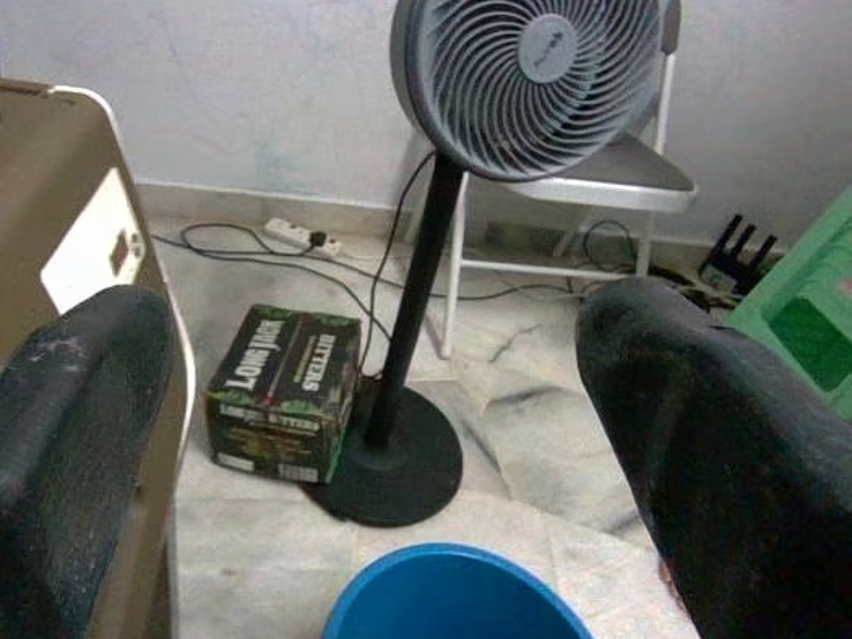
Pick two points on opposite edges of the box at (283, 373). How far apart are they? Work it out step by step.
Actual size ≈ 25.1 cm
Edge pixels: (264, 472), (296, 311)
Size in the image = √((296 - 264)² + (472 - 311)²) = 164 px
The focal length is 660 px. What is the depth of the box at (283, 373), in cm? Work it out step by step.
Distance from the camera = focal length · actual size / size in the image = 660 · 25.1 / 164 = 101.0 cm
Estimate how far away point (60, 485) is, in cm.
6.4
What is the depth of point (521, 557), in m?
0.944
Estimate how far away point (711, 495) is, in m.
0.069
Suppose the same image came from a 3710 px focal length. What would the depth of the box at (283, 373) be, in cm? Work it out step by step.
Distance from the camera = focal length · actual size / size in the image = 3710 · 25.1 / 164 = 567.8 cm
